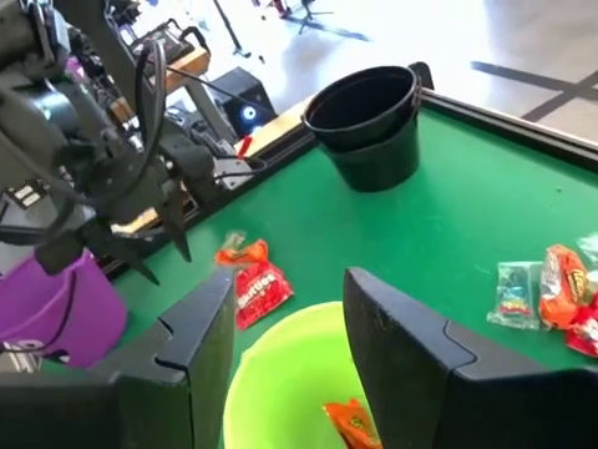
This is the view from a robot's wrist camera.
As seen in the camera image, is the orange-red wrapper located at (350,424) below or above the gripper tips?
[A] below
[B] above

[A] below

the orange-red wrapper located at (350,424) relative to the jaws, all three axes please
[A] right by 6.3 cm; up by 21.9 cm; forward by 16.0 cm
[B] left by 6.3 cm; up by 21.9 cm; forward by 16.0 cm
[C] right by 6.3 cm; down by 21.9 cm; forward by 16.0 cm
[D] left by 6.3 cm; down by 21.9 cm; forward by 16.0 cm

[C] right by 6.3 cm; down by 21.9 cm; forward by 16.0 cm

